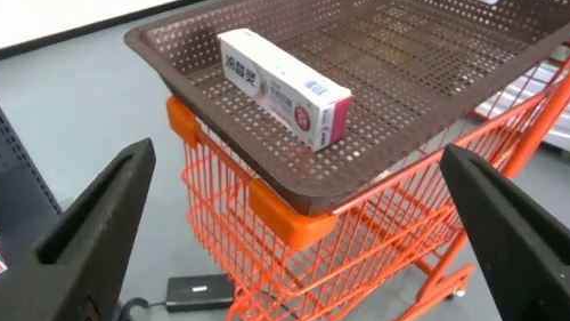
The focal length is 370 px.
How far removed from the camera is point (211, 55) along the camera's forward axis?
53.6 cm

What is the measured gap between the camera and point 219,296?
1022 mm

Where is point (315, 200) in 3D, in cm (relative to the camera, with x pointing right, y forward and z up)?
(2.4, 30.1, -3.2)

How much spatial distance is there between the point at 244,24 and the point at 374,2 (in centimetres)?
27.5

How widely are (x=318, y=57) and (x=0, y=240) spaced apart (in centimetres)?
61.8

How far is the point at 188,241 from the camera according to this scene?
1.20 m

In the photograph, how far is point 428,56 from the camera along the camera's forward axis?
1.857ft

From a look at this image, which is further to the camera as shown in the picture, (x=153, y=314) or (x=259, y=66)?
(x=153, y=314)

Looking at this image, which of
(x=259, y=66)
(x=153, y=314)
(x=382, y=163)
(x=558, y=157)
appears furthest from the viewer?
(x=558, y=157)

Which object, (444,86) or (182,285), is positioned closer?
(444,86)

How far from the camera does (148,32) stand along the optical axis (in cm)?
47.4

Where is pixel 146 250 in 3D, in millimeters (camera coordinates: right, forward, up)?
(-442, 1175, -288)

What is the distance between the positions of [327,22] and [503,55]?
27.4 cm

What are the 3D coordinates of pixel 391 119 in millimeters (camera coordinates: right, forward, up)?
(132, 467, 51)

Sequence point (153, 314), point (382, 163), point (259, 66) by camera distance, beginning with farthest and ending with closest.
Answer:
point (153, 314) → point (259, 66) → point (382, 163)

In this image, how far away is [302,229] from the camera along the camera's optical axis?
36.4 cm

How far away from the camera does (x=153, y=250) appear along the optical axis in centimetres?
117.6

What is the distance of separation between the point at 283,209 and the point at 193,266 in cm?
87.1

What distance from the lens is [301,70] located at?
1.375 ft

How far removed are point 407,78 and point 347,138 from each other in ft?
0.53

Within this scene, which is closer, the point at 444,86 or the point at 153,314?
the point at 444,86

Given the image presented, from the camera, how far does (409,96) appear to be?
19.66 inches

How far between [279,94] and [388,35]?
282 millimetres
